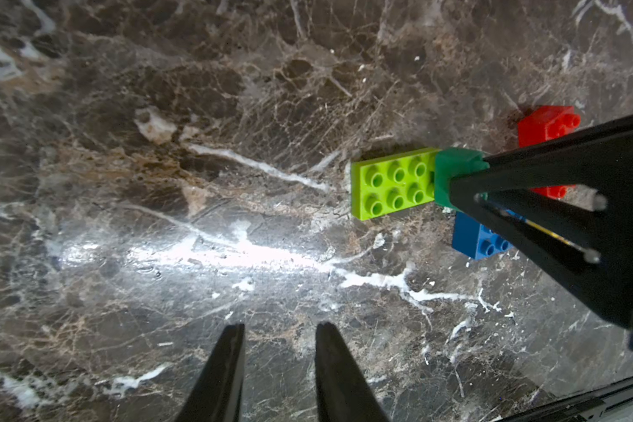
Q: Relative to the gripper's current aim, how far over and up or down is the long lime-green studded plastic brick at [391, 182]? Tell me briefly.
A: Roughly 0.067 meters right and 0.009 meters up.
Q: I need the approach-axis distance from the fingertips to the blue brick at [476, 242]. Tell me briefly.
A: Around 0.098 meters forward.
Q: Looking at this frame, should the TCP go left to align with the blue brick at [476, 242]? Return a boolean.
A: false
